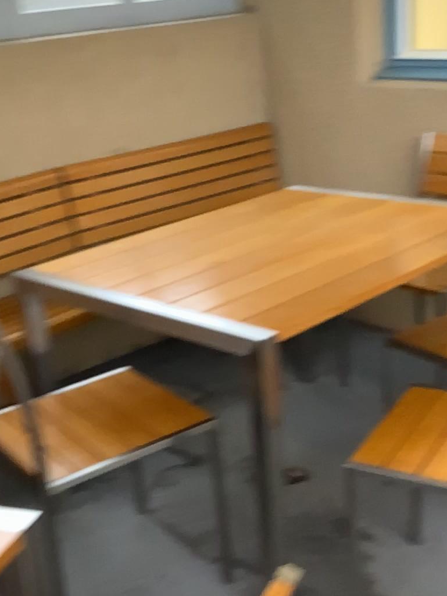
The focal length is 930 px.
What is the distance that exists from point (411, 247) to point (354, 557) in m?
0.83

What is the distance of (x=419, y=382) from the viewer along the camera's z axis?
243 cm

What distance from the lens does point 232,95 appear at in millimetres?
4070

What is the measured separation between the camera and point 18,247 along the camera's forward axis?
336 cm

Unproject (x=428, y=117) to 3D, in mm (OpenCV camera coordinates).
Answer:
(755, -665, 3442)

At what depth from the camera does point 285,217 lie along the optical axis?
284 centimetres

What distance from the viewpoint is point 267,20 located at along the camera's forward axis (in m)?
3.92

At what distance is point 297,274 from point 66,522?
99 centimetres

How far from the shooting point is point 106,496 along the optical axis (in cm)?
281

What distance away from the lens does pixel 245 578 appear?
2386 mm

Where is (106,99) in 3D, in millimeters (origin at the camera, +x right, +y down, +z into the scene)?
(-457, -772, 3648)

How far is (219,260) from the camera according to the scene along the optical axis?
8.05 ft

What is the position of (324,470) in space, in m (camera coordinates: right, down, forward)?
(0.31, 0.53, 2.85)

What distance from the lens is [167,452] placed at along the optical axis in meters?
3.06

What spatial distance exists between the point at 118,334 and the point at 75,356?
0.23m
